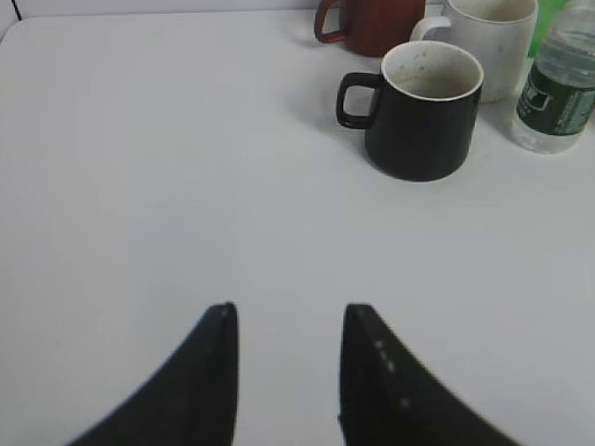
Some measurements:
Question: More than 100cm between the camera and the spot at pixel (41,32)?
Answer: no

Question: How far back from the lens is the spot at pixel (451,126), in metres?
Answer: Roughly 0.443m from the viewpoint.

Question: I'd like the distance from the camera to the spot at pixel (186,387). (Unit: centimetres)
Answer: 8.4cm or so.

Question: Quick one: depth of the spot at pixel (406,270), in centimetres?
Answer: I'd estimate 42.5cm.

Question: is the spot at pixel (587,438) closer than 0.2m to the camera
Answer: no

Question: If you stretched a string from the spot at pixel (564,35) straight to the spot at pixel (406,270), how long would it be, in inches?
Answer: About 8.7in, straight-line.

